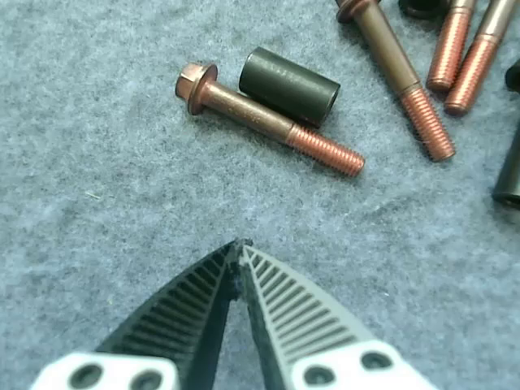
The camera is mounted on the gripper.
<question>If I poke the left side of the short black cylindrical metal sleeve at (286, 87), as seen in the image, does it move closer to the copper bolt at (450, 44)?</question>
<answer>yes</answer>
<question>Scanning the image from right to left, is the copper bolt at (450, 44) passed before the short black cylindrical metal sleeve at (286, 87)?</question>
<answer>yes</answer>
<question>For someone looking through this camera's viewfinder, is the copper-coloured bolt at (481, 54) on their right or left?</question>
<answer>right</answer>
